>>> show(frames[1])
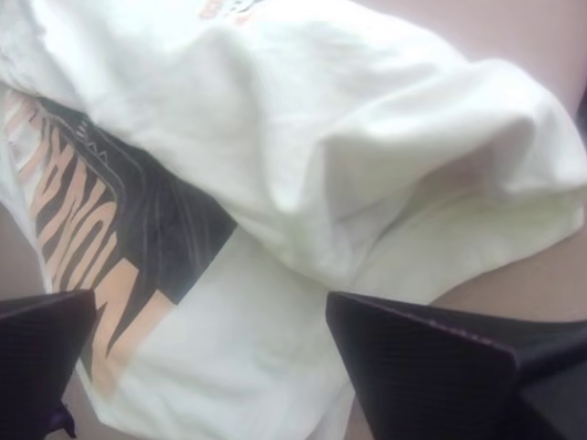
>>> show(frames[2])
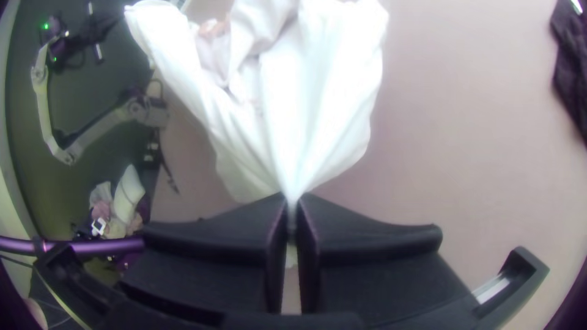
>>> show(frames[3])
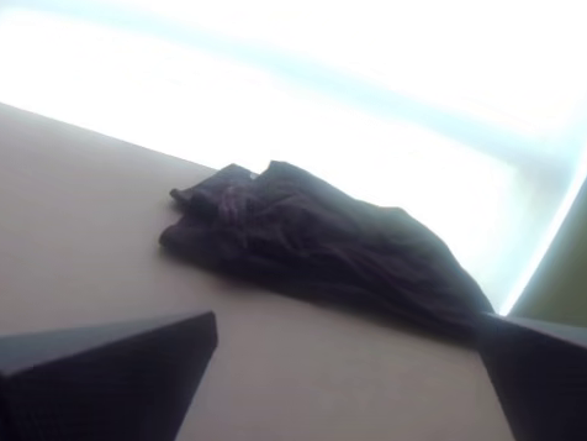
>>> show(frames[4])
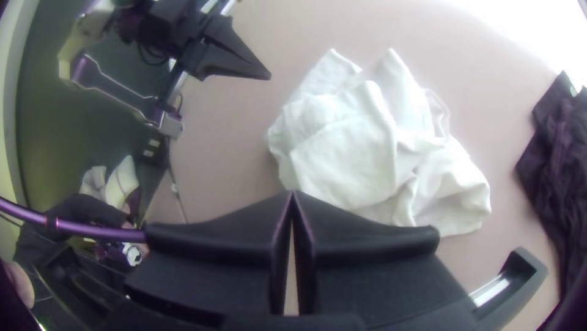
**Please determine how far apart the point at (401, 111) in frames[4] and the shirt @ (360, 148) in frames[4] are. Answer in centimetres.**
approx. 5.6 centimetres

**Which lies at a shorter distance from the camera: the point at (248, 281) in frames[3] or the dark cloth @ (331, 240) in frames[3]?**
the point at (248, 281) in frames[3]

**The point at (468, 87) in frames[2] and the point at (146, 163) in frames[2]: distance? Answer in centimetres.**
approx. 247.7 centimetres

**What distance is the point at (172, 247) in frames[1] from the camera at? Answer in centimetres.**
approx. 22.8 centimetres

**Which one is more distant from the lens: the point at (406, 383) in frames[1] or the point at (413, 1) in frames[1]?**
the point at (413, 1) in frames[1]

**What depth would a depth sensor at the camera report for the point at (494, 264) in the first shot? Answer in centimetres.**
approx. 14.1 centimetres

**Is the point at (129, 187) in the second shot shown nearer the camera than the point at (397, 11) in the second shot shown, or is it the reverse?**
the point at (397, 11) in the second shot shown

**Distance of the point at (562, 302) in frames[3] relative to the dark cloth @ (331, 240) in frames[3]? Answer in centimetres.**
approx. 65.0 centimetres

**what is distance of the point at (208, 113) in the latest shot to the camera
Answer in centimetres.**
approx. 49.9 centimetres

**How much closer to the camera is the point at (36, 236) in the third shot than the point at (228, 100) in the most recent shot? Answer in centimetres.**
16.3 centimetres

